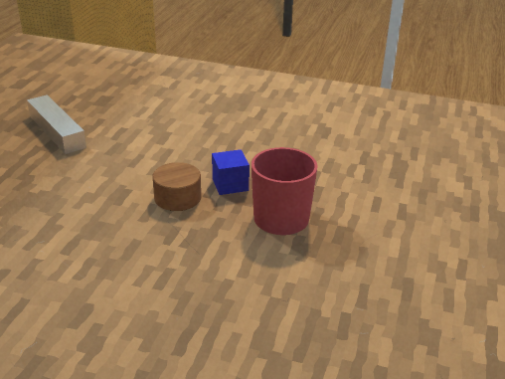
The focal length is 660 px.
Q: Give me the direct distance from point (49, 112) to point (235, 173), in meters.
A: 0.247
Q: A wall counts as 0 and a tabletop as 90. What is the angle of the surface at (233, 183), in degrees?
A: 0
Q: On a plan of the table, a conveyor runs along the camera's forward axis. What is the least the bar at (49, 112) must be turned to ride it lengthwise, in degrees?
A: 37
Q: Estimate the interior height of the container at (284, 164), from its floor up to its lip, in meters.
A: 0.059
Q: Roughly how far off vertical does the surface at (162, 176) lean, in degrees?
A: 90
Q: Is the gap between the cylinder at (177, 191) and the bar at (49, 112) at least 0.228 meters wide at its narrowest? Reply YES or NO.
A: NO
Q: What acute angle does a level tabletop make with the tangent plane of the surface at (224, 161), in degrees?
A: 0
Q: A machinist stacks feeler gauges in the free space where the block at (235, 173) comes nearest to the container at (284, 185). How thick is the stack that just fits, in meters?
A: 0.027
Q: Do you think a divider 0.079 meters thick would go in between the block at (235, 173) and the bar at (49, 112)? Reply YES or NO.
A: YES
